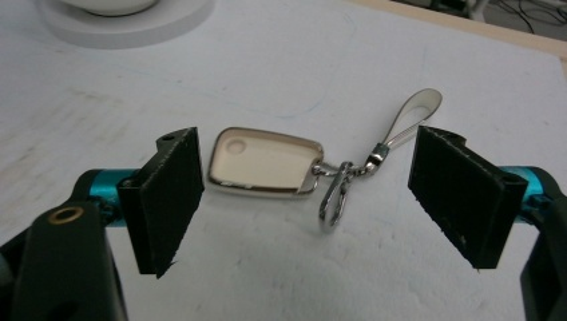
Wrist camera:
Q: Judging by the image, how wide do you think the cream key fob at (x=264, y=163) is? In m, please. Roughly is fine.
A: I'd put it at 0.04 m.
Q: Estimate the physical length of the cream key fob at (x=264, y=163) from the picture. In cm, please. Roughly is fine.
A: Probably 6 cm.
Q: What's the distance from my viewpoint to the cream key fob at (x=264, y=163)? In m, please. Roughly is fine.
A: 0.17 m from the camera.
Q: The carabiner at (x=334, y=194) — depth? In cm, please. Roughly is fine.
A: The camera is 16 cm from the carabiner at (x=334, y=194).
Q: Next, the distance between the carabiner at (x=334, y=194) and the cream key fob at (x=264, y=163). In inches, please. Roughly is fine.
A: It comes to 2 in.
